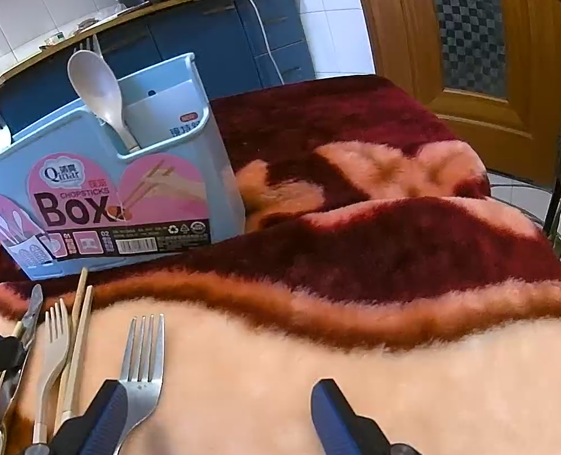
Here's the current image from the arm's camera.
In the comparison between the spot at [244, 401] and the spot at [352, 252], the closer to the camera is the spot at [244, 401].
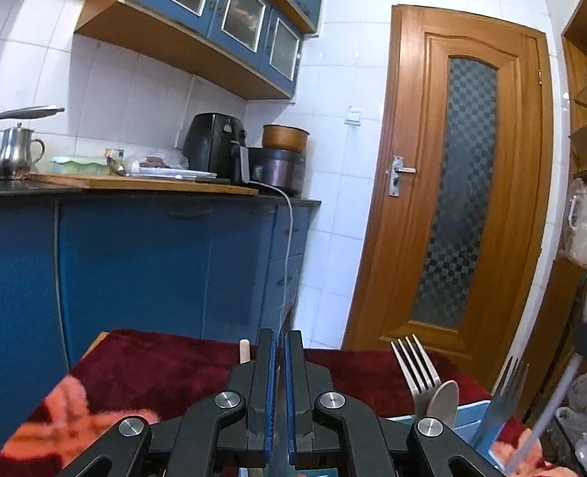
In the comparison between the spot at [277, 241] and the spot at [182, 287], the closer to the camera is the spot at [182, 287].
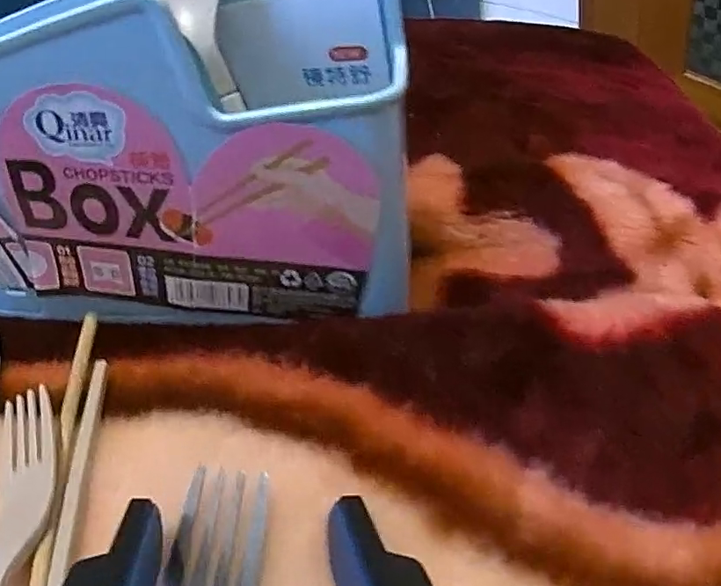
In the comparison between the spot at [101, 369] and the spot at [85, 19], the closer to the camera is the spot at [85, 19].
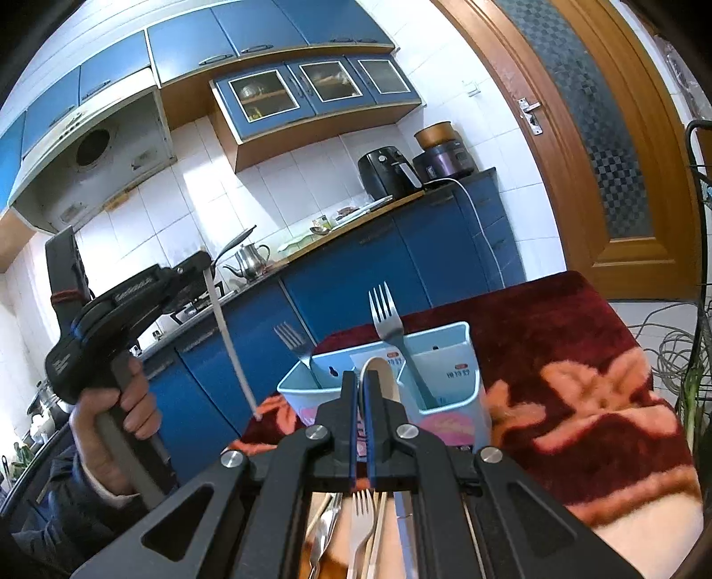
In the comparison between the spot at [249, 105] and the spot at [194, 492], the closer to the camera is the spot at [194, 492].
